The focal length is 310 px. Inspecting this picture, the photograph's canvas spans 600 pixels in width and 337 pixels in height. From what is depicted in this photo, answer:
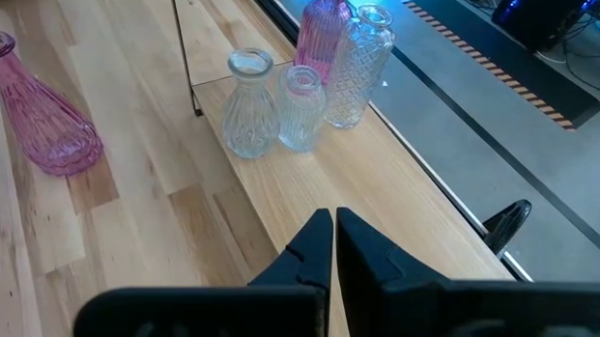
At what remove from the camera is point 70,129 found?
0.33 metres

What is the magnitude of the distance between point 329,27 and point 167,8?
34.5 cm

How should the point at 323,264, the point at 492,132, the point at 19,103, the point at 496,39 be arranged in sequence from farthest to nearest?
the point at 496,39 > the point at 492,132 > the point at 19,103 > the point at 323,264

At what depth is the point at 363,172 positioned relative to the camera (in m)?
0.35

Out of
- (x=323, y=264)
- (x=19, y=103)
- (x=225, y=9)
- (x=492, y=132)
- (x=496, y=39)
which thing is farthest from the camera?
(x=496, y=39)

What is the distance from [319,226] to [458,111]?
6.406 ft

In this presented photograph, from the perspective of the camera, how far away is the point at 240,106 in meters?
0.28

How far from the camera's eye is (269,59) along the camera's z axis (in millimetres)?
264

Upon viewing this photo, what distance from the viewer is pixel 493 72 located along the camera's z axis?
2.04 m

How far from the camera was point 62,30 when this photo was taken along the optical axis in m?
0.47

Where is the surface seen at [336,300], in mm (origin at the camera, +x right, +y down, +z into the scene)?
(32, 114, 269)

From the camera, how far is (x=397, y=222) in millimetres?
321

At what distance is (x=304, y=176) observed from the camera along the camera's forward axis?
0.34 meters

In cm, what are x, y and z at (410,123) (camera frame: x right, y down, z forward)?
(59.3, -24.4, 167.6)

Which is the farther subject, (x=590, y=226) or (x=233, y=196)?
(x=590, y=226)

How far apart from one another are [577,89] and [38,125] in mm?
2804

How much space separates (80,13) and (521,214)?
0.69 m

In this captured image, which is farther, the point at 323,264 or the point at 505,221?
the point at 505,221

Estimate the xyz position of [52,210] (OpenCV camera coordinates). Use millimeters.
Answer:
(-255, 43, 323)

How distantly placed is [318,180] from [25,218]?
0.30 metres

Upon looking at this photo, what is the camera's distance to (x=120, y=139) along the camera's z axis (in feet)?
1.25

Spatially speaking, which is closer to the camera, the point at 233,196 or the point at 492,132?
the point at 233,196

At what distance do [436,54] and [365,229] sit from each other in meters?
2.31
